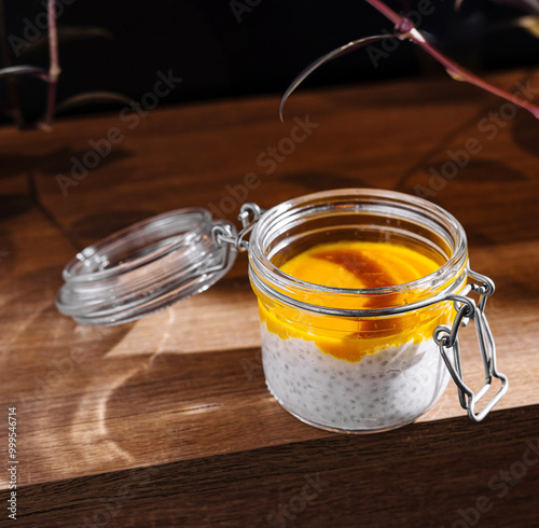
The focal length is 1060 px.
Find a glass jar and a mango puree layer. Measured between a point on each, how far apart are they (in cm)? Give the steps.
Glass jar: at (306, 318), depth: about 43.3 cm
Mango puree layer: at (354, 277), depth: about 45.7 cm
Offset across the image: about 2.7 cm
Depth offset = 45.7 - 43.3 = 2.4 cm
Total distance = sqrt(offset across the image^2 + depth offset^2) = sqrt(2.7^2 + 2.4^2) = 3.6 cm
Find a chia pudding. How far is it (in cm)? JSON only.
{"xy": [354, 383], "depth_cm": 43.7}
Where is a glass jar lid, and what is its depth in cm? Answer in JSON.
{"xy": [147, 268], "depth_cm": 49.9}
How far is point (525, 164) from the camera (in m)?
0.672
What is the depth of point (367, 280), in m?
0.455
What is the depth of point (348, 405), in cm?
44.4
